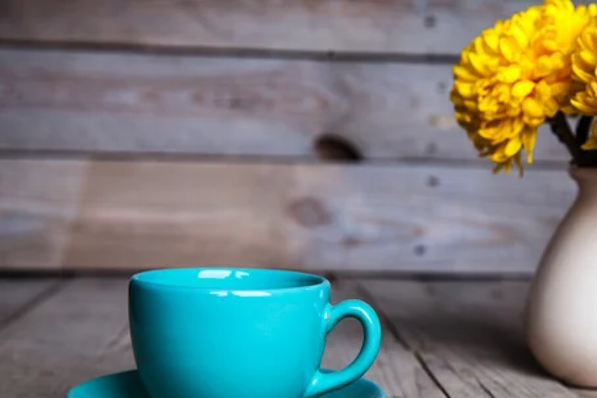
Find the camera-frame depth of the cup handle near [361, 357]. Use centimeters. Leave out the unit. 70.0
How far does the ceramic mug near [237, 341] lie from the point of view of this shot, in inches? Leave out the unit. 26.1
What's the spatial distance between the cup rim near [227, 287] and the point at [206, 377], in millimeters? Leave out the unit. 71
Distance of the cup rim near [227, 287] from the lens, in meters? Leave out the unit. 0.724
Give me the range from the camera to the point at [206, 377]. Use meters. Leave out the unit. 0.666
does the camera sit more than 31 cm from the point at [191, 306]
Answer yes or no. Yes
